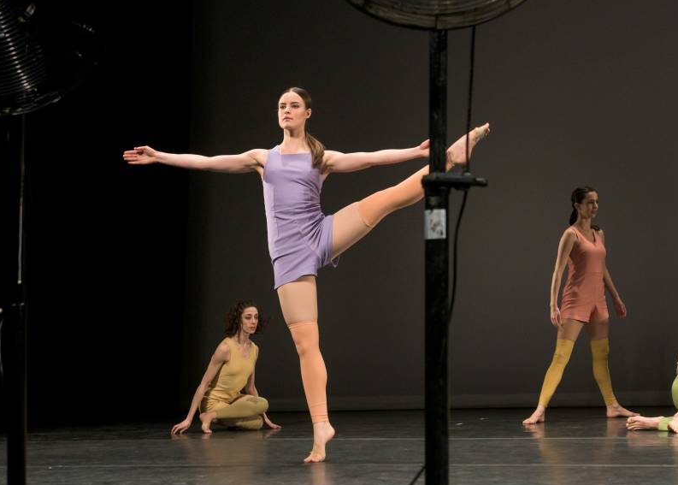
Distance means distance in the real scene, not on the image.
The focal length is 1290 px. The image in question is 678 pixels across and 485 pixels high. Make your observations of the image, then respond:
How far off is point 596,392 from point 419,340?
1.35 meters

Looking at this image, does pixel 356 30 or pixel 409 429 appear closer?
pixel 409 429

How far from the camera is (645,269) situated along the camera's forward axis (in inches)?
370

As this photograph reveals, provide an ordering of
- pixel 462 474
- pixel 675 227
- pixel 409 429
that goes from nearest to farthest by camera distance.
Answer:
pixel 462 474 < pixel 409 429 < pixel 675 227

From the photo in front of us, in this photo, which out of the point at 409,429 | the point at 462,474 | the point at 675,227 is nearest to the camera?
the point at 462,474

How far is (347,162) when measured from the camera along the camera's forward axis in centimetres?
577

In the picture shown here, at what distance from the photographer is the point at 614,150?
9433 mm

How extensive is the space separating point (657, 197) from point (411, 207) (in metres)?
1.84

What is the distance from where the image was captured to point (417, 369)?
380 inches

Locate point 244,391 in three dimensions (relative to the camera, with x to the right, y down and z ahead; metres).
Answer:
(-0.61, 0.96, 8.34)

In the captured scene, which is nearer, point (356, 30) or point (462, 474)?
point (462, 474)

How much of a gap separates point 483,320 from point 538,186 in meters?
1.08

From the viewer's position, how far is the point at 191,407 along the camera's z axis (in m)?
7.67

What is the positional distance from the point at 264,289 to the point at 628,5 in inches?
136

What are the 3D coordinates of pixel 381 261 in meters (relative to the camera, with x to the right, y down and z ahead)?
(0.32, 0.14, 9.73)

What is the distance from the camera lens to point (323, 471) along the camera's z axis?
5.51m

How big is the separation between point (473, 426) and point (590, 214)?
158 cm

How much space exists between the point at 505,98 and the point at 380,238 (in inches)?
55.4

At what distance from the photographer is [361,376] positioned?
9672 mm

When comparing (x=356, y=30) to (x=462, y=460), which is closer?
(x=462, y=460)

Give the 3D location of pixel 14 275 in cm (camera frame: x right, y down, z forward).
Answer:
(-86, 9, 345)

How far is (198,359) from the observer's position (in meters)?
9.91

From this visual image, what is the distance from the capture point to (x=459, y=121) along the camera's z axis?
9.23m
